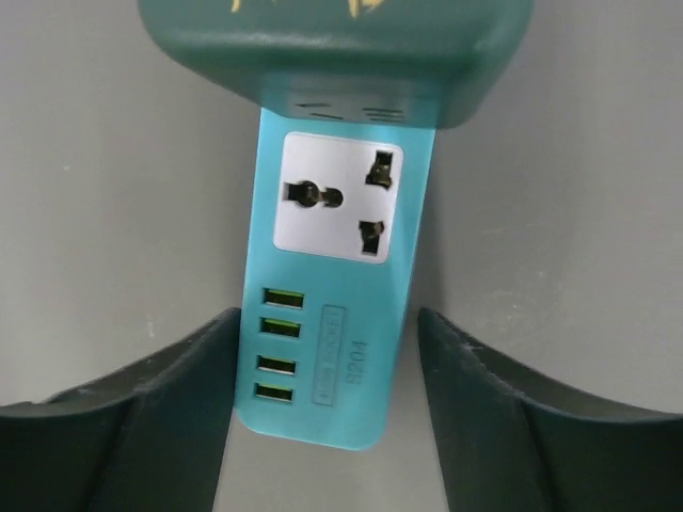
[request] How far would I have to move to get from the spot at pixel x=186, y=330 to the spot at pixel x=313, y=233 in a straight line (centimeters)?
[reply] 7.7 centimetres
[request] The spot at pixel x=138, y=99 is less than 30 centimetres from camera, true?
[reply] yes
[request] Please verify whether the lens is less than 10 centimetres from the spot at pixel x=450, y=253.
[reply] no
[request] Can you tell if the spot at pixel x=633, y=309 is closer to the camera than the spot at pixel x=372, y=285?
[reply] no
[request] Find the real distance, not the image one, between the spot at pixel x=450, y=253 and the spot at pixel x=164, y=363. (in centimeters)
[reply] 9.9 centimetres
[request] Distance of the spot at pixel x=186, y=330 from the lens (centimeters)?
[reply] 16.3 centimetres
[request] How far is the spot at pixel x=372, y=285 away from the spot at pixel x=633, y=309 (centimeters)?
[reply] 9.8 centimetres
